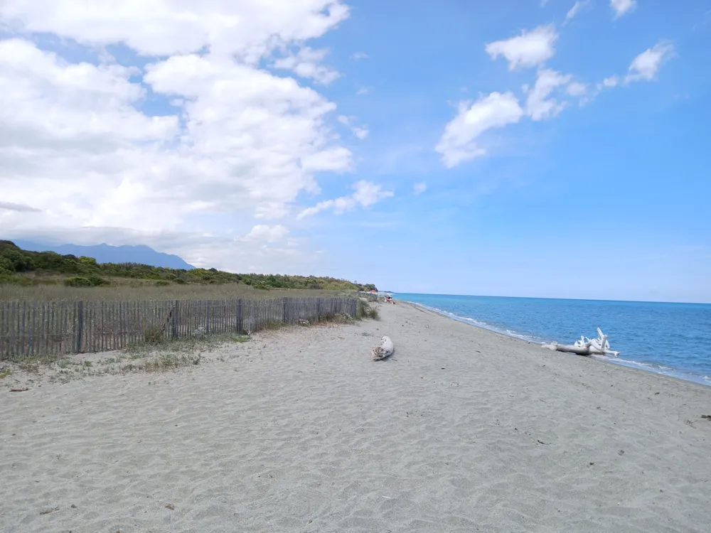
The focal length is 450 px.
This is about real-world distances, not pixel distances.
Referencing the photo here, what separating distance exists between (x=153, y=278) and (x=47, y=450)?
3156 cm

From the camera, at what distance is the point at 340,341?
44.4 feet

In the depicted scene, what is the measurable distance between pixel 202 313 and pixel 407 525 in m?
10.3

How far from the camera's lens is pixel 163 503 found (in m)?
3.88

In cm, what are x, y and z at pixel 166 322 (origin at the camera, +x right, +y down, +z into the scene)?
(-497, 146, 1180)

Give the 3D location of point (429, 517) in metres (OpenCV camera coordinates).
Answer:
(0.63, 2.15, 3.85)

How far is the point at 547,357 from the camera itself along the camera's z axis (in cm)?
1516

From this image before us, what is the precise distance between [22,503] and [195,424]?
7.40ft

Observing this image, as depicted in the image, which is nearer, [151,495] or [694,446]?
[151,495]

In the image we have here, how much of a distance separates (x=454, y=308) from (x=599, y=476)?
58.9m

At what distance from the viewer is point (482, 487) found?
4477 millimetres

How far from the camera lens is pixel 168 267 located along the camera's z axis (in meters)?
48.1

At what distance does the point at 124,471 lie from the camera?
447 centimetres

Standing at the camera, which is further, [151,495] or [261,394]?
[261,394]

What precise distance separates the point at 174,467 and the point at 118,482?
0.53 metres

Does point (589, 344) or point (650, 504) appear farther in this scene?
point (589, 344)

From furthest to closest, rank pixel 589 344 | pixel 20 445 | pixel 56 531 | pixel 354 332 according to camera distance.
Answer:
pixel 589 344 → pixel 354 332 → pixel 20 445 → pixel 56 531

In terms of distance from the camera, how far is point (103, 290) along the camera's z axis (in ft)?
65.4

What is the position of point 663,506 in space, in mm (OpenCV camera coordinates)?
(3012, 2345, 4395)

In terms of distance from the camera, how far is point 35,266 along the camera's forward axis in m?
29.1

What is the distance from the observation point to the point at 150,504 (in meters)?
3.86

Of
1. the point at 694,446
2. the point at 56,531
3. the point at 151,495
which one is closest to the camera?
the point at 56,531

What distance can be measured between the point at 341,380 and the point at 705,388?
34.9ft
